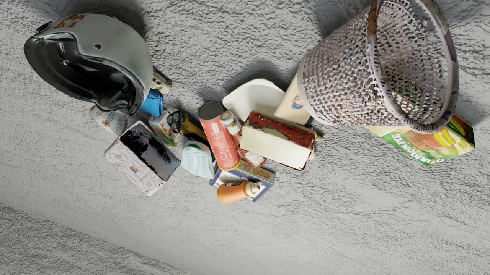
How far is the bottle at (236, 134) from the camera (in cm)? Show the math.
Opposite edges: (224, 111), (259, 167)
Physical span across the view ≈ 17.4 cm
Span in pixels = √((259 − 224)² + (167 − 111)²) = 66 px
Focal length ≈ 350 px
Distance from the camera = focal length × physical span / span in pixels = 350 × 17.4 / 66 = 92.3 cm
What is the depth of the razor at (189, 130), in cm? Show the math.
Opposite edges: (167, 120), (206, 137)
Physical span across the view ≈ 12.2 cm
Span in pixels = √((206 − 167)² + (137 − 120)²) = 43 px
Distance from the camera = focal length × physical span / span in pixels = 350 × 12.2 / 43 = 99.3 cm
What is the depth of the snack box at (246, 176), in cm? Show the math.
Opposite edges: (217, 167), (270, 188)
Physical span across the view ≈ 18.9 cm
Span in pixels = √((270 − 217)² + (188 − 167)²) = 57 px
Distance from the camera = focal length × physical span / span in pixels = 350 × 18.9 / 57 = 116.1 cm
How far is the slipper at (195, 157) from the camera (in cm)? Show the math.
Opposite edges: (197, 141), (197, 176)
Physical span across the view ≈ 10.4 cm
Span in pixels = 176 − 141 = 35 px
Distance from the camera = focal length × physical span / span in pixels = 350 × 10.4 / 35 = 104.0 cm
